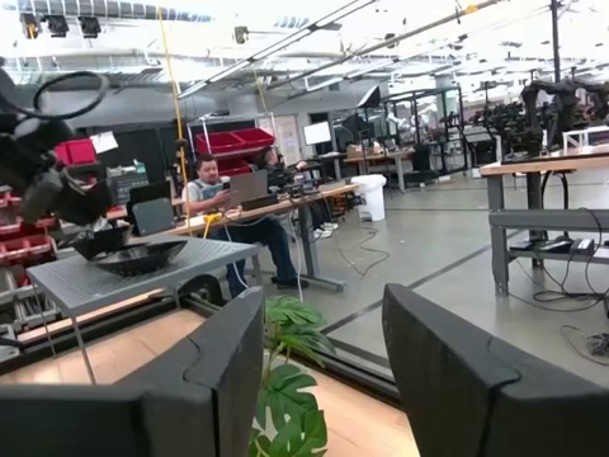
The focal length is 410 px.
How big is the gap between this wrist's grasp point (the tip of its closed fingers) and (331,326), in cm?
245.1

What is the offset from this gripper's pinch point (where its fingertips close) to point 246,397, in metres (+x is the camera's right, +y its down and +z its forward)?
(-0.015, 0.014, -0.030)

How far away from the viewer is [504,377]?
0.202ft

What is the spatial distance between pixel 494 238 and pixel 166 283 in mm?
2480

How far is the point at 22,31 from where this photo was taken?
3.211m

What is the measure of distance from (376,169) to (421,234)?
1.615 meters

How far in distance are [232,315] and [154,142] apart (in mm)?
4539

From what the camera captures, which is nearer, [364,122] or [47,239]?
[47,239]

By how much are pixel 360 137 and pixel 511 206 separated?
273.3cm

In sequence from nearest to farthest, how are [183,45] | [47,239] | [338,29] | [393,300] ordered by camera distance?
[393,300] → [47,239] → [183,45] → [338,29]

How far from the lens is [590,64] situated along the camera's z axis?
417.7cm

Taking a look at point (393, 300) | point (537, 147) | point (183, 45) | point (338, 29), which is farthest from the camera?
point (338, 29)

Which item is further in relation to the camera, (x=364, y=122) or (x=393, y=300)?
(x=364, y=122)

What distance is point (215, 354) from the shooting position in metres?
0.067

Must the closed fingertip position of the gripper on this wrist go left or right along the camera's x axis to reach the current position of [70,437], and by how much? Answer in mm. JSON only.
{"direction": "left", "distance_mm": 25}

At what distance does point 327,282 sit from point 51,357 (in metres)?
2.555

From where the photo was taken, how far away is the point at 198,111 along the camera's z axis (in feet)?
15.522

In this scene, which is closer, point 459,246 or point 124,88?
point 459,246

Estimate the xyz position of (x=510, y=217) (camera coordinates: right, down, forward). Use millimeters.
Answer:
(1174, -61, 2417)

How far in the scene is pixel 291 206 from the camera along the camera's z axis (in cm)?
268.8

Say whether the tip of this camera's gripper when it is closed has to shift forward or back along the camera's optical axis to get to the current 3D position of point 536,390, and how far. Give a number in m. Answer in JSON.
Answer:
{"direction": "back", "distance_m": 0.052}

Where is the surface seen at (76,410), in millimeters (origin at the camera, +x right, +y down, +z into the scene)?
(-20, 16, 34)

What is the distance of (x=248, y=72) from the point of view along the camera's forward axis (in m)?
4.835

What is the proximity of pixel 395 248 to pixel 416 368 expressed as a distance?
3.858m

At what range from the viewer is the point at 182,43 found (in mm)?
4347

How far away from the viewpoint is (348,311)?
8.689ft

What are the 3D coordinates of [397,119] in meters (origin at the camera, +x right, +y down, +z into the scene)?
(1.153, -1.349, 5.212)
